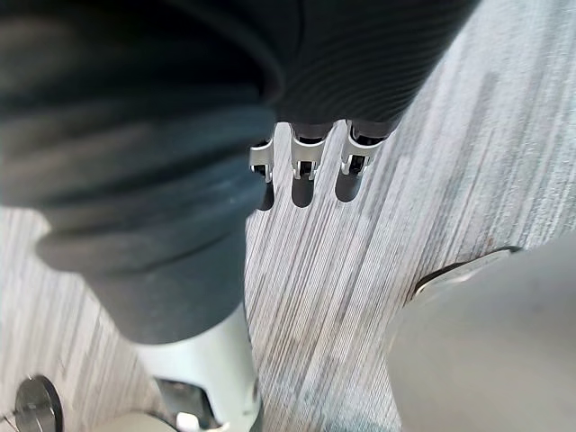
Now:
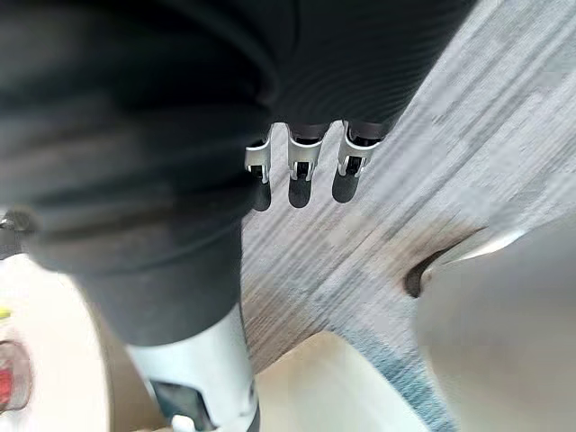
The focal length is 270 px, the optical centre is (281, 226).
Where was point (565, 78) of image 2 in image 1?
[422, 134]
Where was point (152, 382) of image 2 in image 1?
on the gripper
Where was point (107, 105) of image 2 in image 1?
on the gripper
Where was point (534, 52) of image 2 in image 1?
hidden
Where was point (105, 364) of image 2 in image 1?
out of view
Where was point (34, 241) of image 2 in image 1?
on the gripper
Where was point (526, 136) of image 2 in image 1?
[410, 194]
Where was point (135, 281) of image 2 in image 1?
on the gripper
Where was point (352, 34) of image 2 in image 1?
on the gripper
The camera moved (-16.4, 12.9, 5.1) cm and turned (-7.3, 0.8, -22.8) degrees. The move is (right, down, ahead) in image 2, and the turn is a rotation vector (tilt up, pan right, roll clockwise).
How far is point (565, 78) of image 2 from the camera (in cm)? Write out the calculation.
Match in image 1: (422, 134)
Lens distortion: too large to triangulate
Depth ≈ 44.1 cm
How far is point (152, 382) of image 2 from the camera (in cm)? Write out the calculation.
Match in image 1: it moves with the camera, so can't triangulate
Depth ≈ 6.2 cm
